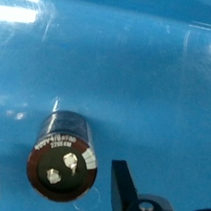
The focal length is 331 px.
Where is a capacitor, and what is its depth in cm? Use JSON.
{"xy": [63, 156], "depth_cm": 13.6}
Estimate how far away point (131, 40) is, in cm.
18.3
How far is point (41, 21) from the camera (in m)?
0.182
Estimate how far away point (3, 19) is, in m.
0.182
